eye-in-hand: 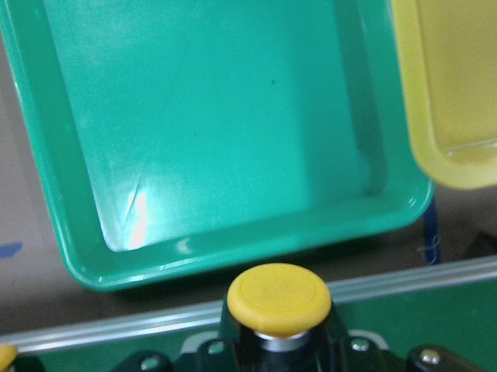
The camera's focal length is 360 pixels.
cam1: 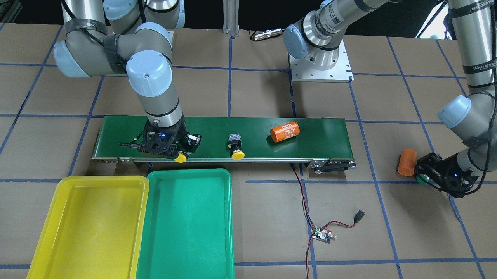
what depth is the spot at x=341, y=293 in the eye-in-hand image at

It's about 20.2 centimetres away.

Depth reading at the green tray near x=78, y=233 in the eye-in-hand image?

Roughly 25.0 centimetres.

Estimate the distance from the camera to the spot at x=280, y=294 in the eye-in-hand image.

Looks like 13.8 centimetres.

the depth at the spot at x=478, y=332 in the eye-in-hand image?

Its depth is about 19.4 centimetres.

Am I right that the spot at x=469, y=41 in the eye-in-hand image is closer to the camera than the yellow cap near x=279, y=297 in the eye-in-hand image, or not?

No.

